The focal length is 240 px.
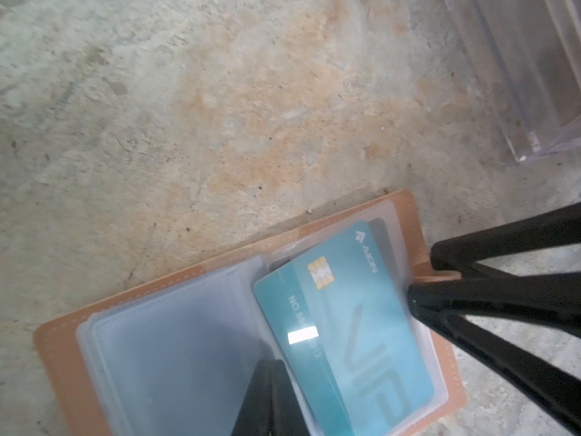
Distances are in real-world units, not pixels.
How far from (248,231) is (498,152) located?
136 mm

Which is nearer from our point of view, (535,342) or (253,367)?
(253,367)

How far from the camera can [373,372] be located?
106 mm

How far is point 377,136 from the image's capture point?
118mm

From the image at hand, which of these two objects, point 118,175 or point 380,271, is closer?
point 118,175

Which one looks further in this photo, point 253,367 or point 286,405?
point 253,367

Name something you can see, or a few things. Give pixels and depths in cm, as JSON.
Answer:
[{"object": "half-sleeved teal VIP card", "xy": [358, 324], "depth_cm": 10.5}]

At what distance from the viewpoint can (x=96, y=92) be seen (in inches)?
3.36

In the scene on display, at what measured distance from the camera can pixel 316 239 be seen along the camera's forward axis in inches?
4.19

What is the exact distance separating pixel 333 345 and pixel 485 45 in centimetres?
15.6

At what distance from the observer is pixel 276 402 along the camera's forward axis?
2.65 inches

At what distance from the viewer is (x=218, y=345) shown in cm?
9.1

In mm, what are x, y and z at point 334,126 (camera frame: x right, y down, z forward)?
(19, -37, 112)

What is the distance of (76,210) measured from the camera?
0.082 m

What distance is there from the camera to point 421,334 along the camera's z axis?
0.386 feet

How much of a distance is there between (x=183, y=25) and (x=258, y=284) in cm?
9.9

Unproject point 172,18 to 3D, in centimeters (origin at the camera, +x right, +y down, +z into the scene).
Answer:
(-4.6, -7.2, 9.4)

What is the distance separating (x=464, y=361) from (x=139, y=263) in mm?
160
